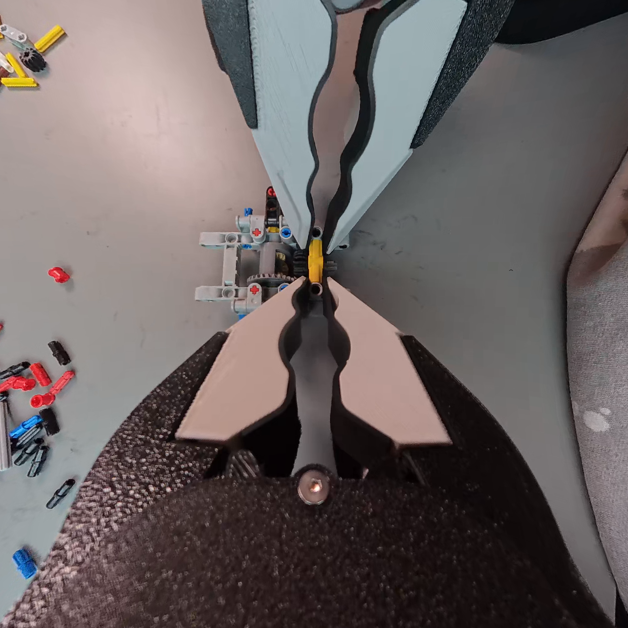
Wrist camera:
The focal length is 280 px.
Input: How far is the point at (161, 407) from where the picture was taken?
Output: The point at (161, 407) sits about 0.071 m away.
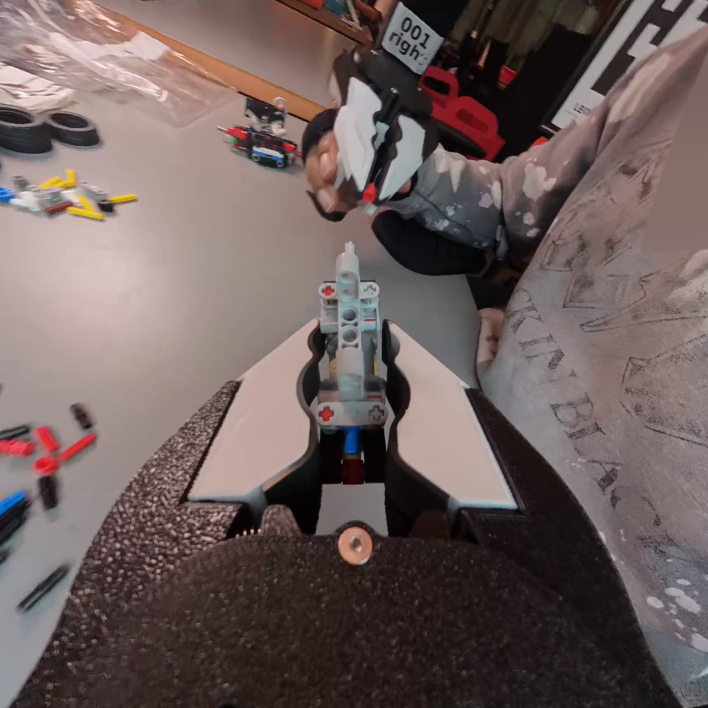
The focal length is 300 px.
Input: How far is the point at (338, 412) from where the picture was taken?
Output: The point at (338, 412) sits about 0.097 m away.
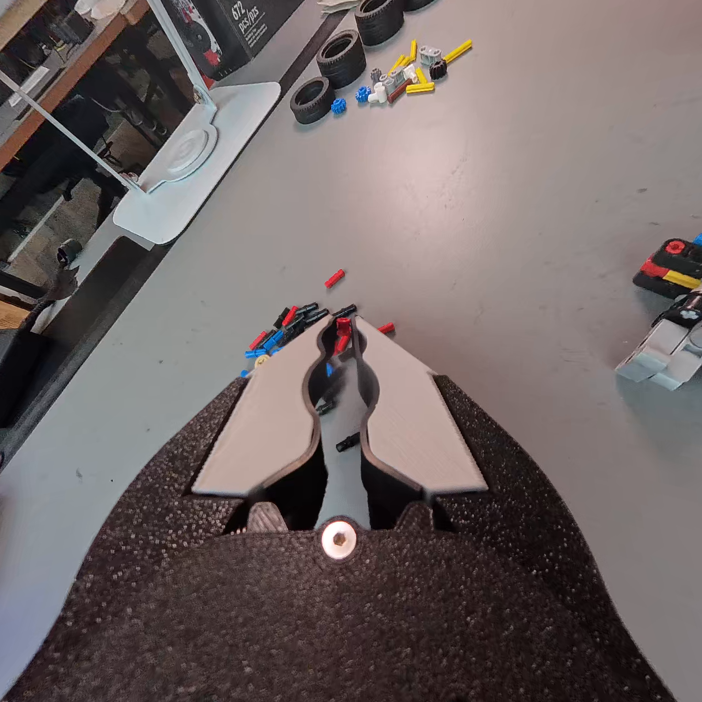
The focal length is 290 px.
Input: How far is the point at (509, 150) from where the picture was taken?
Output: The point at (509, 150) sits about 0.185 m away.
